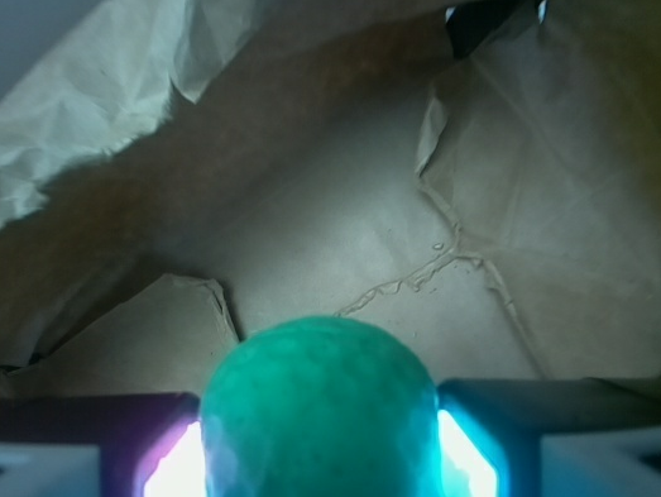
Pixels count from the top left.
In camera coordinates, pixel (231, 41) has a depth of 7.9 cm.
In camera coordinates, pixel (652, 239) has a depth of 16.5 cm.
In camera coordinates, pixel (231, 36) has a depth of 7.9 cm.
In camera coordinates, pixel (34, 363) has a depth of 17.8 cm.
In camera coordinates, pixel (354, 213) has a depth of 18.8 cm.
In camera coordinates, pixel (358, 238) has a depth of 18.6 cm.
